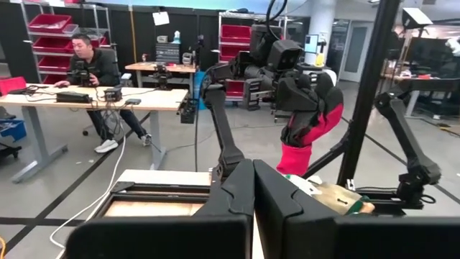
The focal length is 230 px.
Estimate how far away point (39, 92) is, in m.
2.081
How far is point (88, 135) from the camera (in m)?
3.158
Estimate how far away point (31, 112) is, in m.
2.203
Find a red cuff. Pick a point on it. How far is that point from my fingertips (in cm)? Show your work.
Where the fingertips would meet: pixel (253, 172), depth ~ 11.0 cm
Red cuff: pixel (292, 165), depth ~ 41.7 cm
Ahead = object depth - fingertip depth = 41.7 - 11.0 = 30.7 cm
Right of the fingertips ~ 9.9 cm
Down from the fingertips ~ 4.2 cm
Distance = sqrt(ahead**2 + right**2 + down**2) = sqrt(30.7**2 + 9.9**2 + 4.2**2) = 32.5 cm
